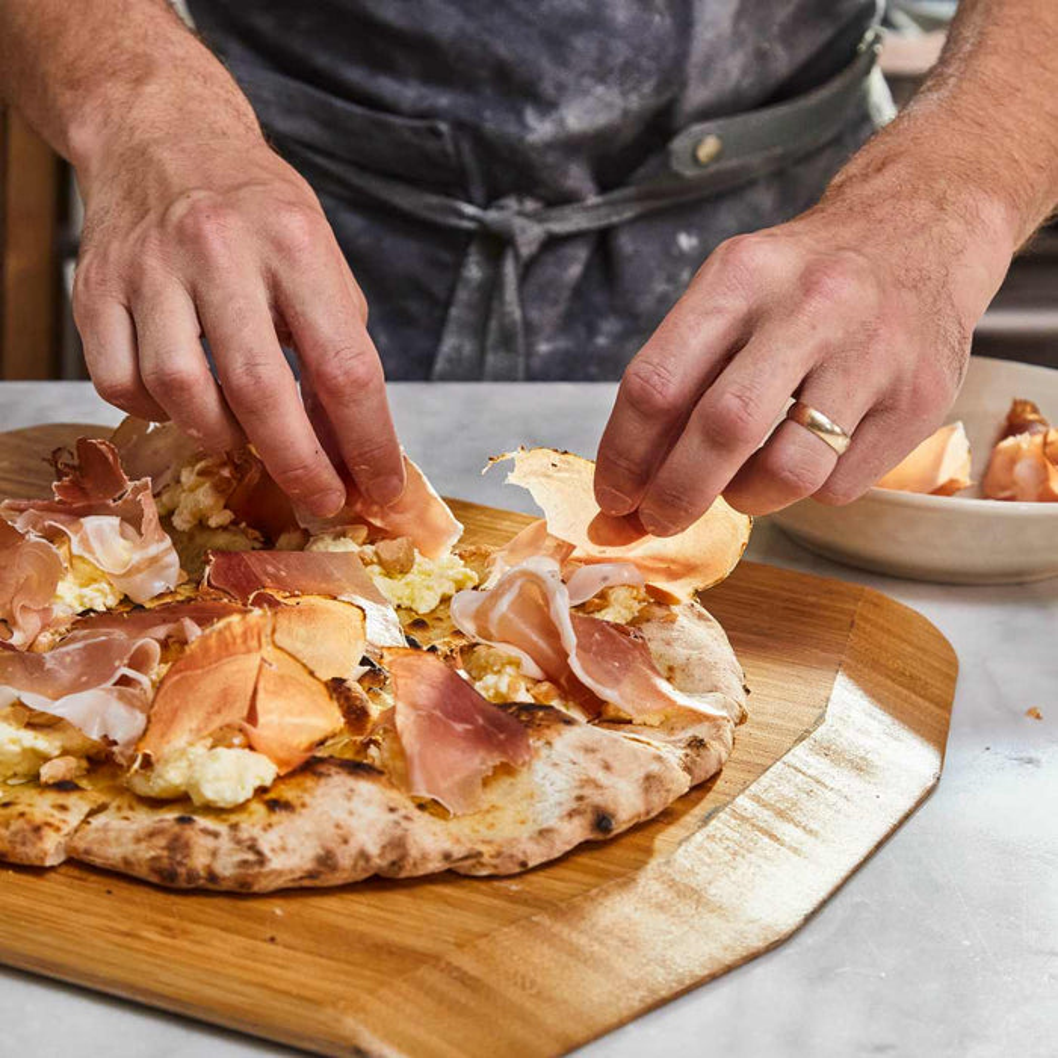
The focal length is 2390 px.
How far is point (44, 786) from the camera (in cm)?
71.0
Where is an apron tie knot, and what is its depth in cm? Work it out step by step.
Position in the image: (516, 224)
Edges: (493, 203), (540, 247)
Size in pixels = sqrt((540 - 493)**2 + (247 - 203)**2) = 64 px
Actual size ~ 3.0 cm
Depth = focal length * actual size / size in pixels = 2390 * 3.0 / 64 = 112.0 cm
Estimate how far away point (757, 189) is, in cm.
116.9
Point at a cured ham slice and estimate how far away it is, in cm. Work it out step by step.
Position in the image: (567, 643)
Edges: (461, 591), (721, 715)
Size in pixels = sqrt((721 - 461)**2 + (715 - 591)**2) = 288 px
Actual size ~ 9.4 cm
Depth = focal length * actual size / size in pixels = 2390 * 9.4 / 288 = 78.0 cm
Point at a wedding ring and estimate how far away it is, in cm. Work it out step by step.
Position in the image: (819, 425)
Edges: (791, 405), (847, 446)
Size in pixels = sqrt((847 - 791)**2 + (446 - 405)**2) = 69 px
Actual size ~ 2.2 cm
Depth = focal length * actual size / size in pixels = 2390 * 2.2 / 69 = 76.2 cm
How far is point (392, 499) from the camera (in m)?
0.84
